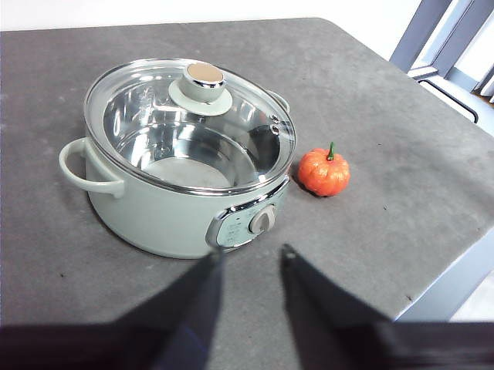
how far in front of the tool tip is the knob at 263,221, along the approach Still 9.7 in.
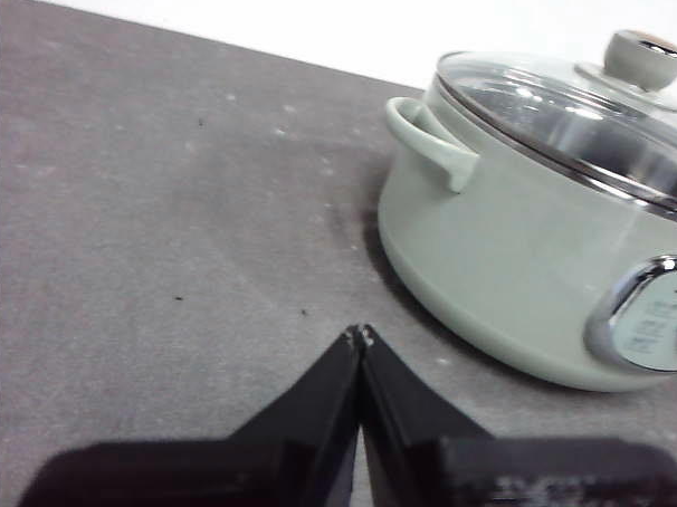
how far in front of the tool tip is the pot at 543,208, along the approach Still 5.2 in.
